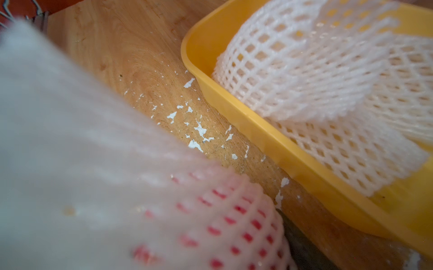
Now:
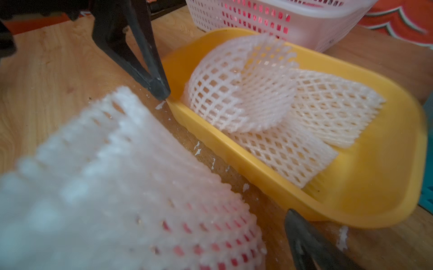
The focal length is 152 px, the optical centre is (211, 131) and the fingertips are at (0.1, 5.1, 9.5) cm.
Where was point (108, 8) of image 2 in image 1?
out of view
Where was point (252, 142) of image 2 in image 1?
[300, 131]
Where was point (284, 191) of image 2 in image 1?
[339, 195]
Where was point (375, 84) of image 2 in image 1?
out of view
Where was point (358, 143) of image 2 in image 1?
out of view
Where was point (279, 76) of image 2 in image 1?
[354, 43]
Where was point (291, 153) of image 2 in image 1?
[356, 150]
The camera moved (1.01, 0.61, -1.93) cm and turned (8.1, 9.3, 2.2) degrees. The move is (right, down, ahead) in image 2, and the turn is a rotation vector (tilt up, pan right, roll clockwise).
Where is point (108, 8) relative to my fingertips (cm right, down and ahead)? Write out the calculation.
Match in image 1: out of view, so can't triangulate
Depth: about 12.7 cm
Right of the camera: about -8.7 cm
Down from the camera: about -9.7 cm
Offset = (right, down, depth) - fingertips = (-8.7, -9.7, 12.7) - (0.1, 5.1, 9.5) = (-8.8, -14.8, 3.2) cm
Between the fingers? no
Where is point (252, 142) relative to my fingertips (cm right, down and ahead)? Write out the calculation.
Match in image 1: (300, 131)
Lens distortion: small
Without the rotation = (300, 131) rotated by (-8.1, -9.3, -2.2) degrees = (270, 149)
Shift in x = 270 - 252 = 18 px
Pixels from centre = 270 - 211 = 59 px
Depth = (focal length * move right - pixels from centre * move ahead) / shift = (152 * 1.01 - 59 * (-1.93)) / 18 = (153.52 - (-113.87)) / 18 = 267.39 / 18 = 14.9 cm
Right of the camera = (x - centre x) * depth / focal length = (252 - 211) * 14.9 / 152 = 4.0 cm
Down from the camera = (y - centre y) * depth / focal length = (142 - 131) * 14.9 / 152 = 1.1 cm
Offset = (right, down, depth) - fingertips = (4.0, 1.1, 14.9) - (0.1, 5.1, 9.5) = (3.9, -4.0, 5.4) cm
Between the fingers? no
